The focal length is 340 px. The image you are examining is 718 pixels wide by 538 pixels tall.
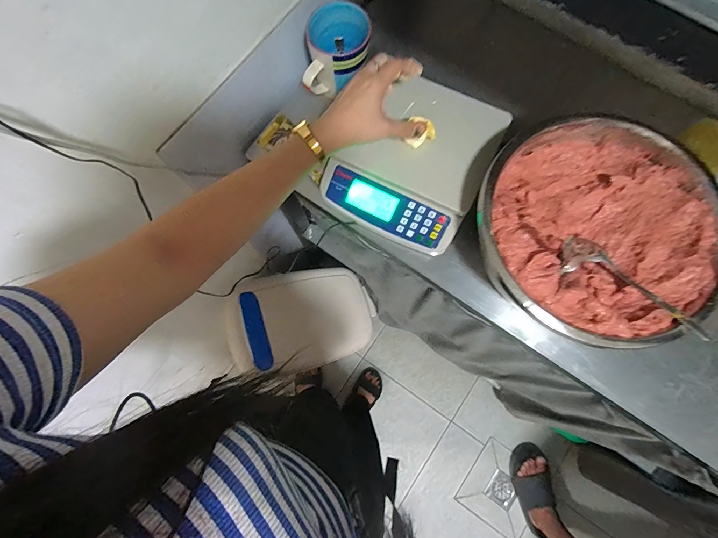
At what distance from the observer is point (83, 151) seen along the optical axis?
0.351 m

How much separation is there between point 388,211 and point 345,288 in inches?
15.13

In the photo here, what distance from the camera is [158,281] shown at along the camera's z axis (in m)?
0.293

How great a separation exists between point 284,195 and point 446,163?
0.794ft

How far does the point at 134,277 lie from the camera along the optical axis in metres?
0.279

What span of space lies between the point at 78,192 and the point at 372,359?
41.63 inches

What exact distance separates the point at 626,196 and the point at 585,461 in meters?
1.109

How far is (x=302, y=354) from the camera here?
758 millimetres

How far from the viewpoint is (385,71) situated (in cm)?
38.7

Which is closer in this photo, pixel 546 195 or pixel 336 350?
pixel 546 195

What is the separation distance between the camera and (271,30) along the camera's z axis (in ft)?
1.576

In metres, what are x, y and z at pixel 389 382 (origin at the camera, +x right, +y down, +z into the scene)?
(0.114, 0.426, 1.248)

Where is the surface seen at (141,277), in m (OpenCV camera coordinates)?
(-0.184, 0.007, 0.282)

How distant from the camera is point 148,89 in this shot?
38.6 cm

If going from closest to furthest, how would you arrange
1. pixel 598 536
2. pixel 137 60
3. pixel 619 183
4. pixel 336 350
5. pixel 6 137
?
pixel 6 137 → pixel 137 60 → pixel 619 183 → pixel 336 350 → pixel 598 536

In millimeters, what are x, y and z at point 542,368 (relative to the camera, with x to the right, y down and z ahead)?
(357, 194, 655)

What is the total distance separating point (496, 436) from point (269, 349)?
0.952m

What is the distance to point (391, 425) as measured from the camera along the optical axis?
122.9 cm

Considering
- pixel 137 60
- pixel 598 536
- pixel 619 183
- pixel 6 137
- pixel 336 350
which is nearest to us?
pixel 6 137

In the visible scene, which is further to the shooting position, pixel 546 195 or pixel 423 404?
pixel 423 404

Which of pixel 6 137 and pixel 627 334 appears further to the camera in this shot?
pixel 627 334

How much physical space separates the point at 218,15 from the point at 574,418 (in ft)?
3.281

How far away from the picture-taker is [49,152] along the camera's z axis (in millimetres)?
315
